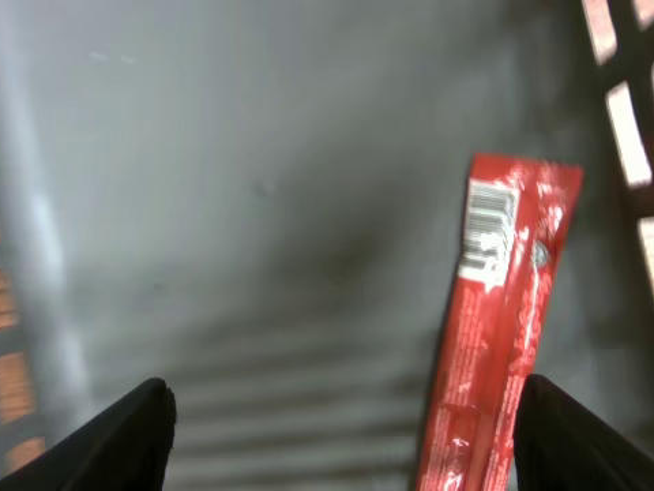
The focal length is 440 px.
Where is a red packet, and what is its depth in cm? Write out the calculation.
Position in the image: (523, 191)
Opposite edges: (448, 320), (539, 336)
Size in the image = sqrt((539 - 448)^2 + (336 - 320)^2) = 92 px
Physical size: about 3.0 cm
Distance = focal length * physical size / size in the image = 440 * 3.0 / 92 = 14.3 cm
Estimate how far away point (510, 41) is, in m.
0.149
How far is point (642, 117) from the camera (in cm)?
11.8
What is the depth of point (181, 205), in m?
0.185
